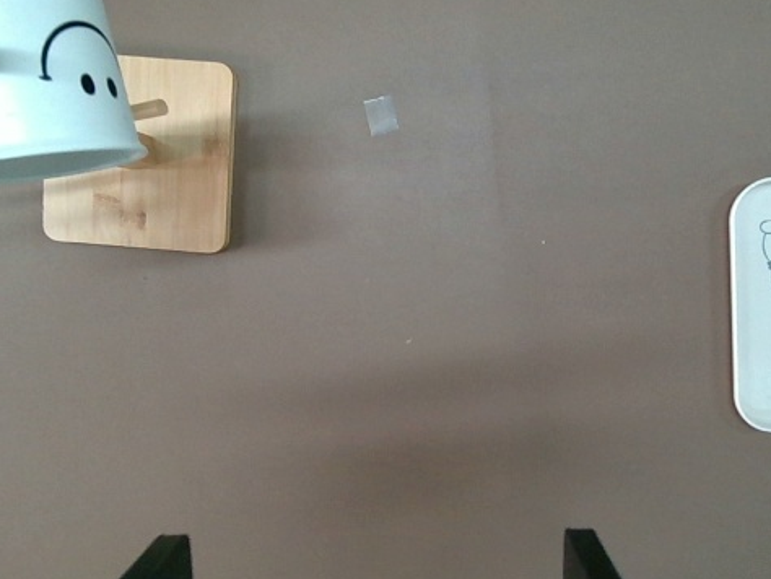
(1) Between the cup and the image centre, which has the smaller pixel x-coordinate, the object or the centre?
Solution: the object
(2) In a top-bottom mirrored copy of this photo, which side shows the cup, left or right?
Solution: left
